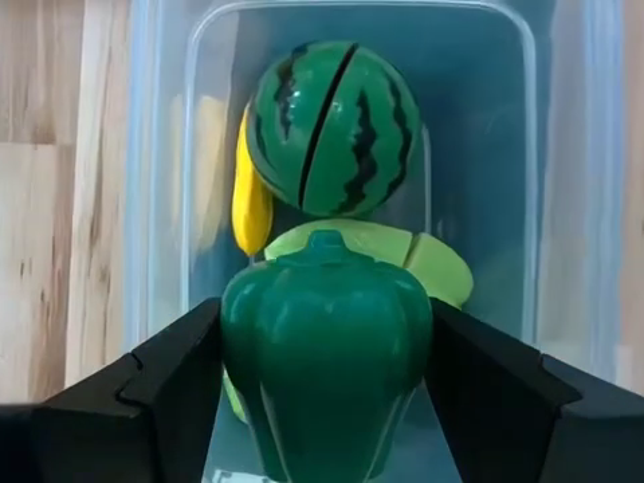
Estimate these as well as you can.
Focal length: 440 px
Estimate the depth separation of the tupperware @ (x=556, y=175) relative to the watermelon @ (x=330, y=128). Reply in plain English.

77 mm farther.

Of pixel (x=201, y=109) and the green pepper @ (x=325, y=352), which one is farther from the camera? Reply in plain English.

Pixel (x=201, y=109), I'd say.

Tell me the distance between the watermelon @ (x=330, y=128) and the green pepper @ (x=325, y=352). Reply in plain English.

The distance is about 75 mm.

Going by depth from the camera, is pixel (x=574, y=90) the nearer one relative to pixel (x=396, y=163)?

No

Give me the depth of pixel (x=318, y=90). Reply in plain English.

About 133 mm from the camera.

